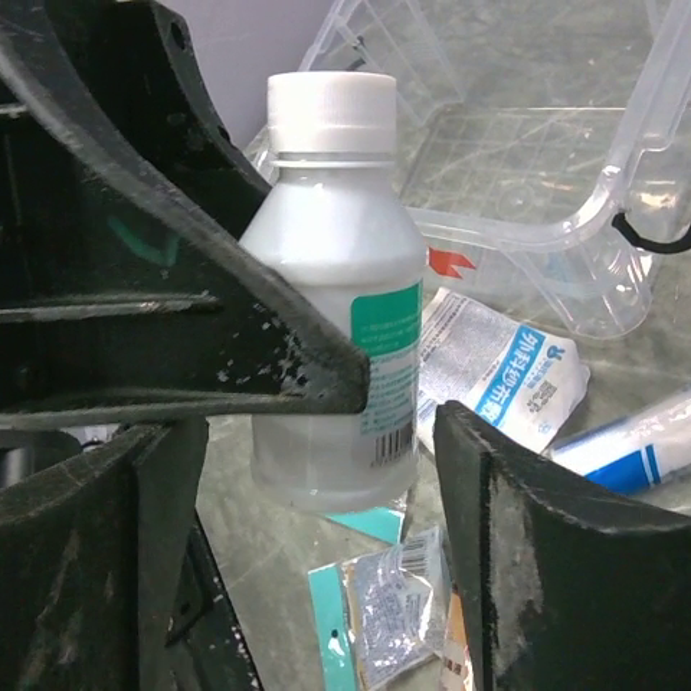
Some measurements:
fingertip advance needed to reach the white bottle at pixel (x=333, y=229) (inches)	0.4
